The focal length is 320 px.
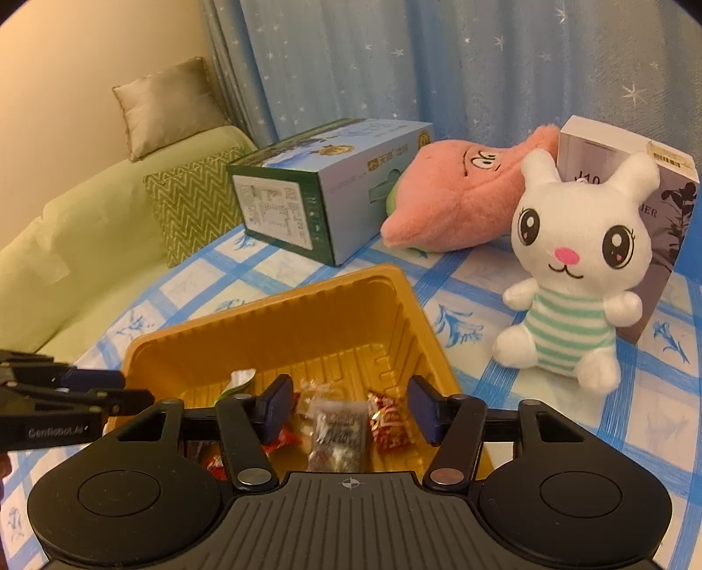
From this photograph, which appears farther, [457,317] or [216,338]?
[457,317]

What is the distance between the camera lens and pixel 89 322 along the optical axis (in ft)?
3.396

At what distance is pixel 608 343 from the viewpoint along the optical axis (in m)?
0.191

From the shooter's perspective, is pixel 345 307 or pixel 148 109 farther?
pixel 148 109

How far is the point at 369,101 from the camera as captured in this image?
0.658m

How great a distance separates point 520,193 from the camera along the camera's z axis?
0.913ft

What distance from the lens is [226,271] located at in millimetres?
450

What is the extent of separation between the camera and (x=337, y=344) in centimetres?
29.8

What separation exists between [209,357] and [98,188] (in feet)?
3.802

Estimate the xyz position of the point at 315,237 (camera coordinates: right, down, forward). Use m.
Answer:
(-0.043, -0.081, 0.399)

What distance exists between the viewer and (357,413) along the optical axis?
231 mm

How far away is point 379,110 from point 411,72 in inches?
5.11

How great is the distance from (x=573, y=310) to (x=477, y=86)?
45.3cm

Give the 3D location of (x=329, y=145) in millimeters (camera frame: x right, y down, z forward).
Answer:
(-28, -215, 411)

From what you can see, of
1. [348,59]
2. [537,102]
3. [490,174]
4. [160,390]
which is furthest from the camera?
[348,59]

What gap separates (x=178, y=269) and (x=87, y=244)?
0.883m

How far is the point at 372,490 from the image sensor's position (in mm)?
54

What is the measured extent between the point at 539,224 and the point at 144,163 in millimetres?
1317

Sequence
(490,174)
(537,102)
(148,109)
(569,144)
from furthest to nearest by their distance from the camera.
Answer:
1. (148,109)
2. (537,102)
3. (490,174)
4. (569,144)

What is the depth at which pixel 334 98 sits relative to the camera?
2.564 feet

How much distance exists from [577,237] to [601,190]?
4.5cm

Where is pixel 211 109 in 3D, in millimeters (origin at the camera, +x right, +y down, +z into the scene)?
(-588, -818, 1121)
